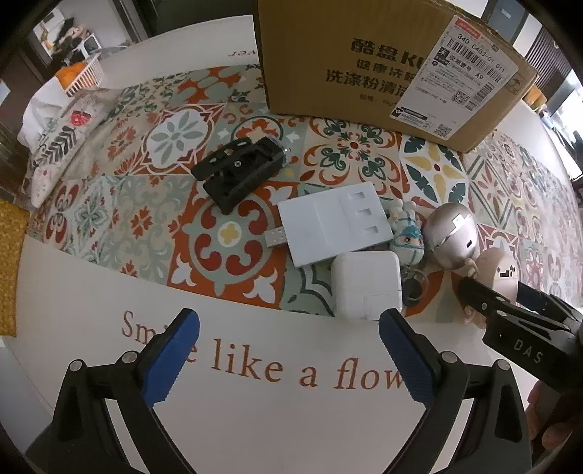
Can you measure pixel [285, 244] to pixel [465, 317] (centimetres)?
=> It's about 17.3 cm.
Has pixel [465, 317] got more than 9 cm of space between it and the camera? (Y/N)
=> Y.
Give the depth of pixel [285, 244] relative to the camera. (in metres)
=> Maybe 0.156 m.
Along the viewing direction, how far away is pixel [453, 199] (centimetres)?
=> Depth: 17.5 cm.
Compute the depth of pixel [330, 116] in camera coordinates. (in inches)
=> I'd say 7.5 in.
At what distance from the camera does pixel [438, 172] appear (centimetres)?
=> Looks like 18.2 cm.
